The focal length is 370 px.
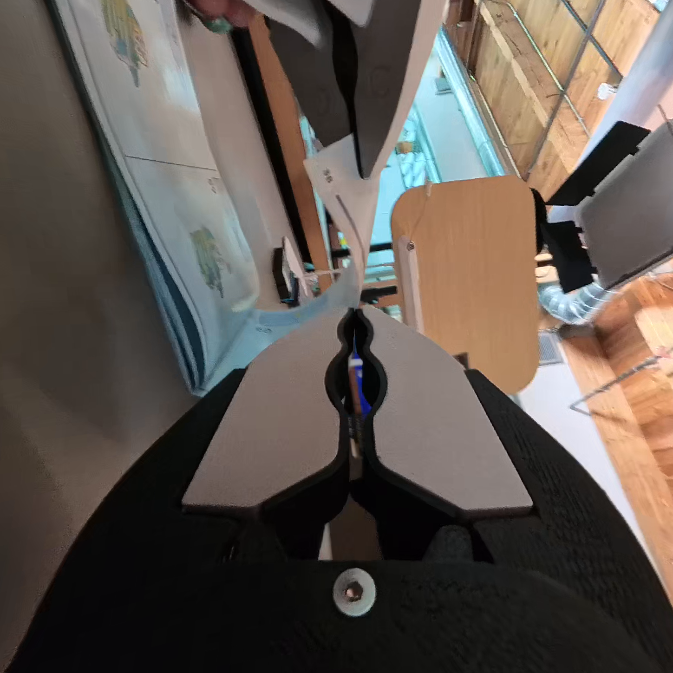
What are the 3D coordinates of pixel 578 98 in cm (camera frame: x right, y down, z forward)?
(254.8, -248.1, 372.1)

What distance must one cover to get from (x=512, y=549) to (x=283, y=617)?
35 millimetres

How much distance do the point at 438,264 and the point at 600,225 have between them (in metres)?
0.496

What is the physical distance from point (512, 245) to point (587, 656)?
0.585 m

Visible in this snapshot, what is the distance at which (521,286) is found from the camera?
566 millimetres

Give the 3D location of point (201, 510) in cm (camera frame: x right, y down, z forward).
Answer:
(-2.3, 3.0, 6.6)

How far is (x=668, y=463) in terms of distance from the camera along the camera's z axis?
3.264 meters

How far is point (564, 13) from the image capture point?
3.690 meters

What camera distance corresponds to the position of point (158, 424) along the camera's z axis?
0.143 m

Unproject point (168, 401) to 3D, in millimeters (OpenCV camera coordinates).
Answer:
(-65, 25, 153)

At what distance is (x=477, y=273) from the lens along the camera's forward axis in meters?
0.542

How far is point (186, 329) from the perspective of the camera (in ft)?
0.539

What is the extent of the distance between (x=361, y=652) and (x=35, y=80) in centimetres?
15.3

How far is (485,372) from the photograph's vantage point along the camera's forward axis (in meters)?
0.581

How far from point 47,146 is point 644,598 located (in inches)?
6.47

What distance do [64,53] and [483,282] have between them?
52.5cm

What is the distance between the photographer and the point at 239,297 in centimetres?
23.1

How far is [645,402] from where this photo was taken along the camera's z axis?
3.438 m
